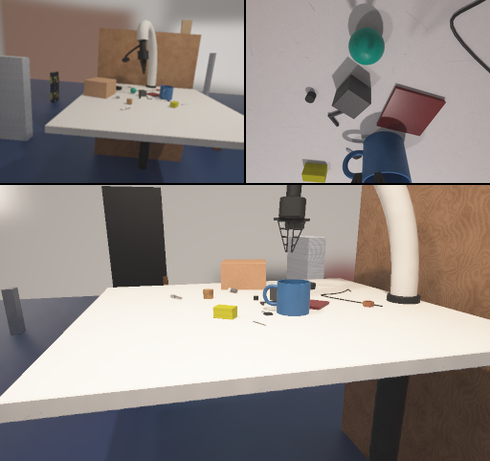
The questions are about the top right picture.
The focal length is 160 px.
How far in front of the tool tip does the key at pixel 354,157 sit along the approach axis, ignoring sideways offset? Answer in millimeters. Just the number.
168
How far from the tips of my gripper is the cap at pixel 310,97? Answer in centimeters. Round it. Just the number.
16
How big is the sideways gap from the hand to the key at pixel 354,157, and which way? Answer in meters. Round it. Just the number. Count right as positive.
-0.03
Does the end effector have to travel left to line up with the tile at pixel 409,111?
no
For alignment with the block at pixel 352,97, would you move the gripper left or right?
left
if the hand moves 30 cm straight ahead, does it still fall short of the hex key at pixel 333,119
no
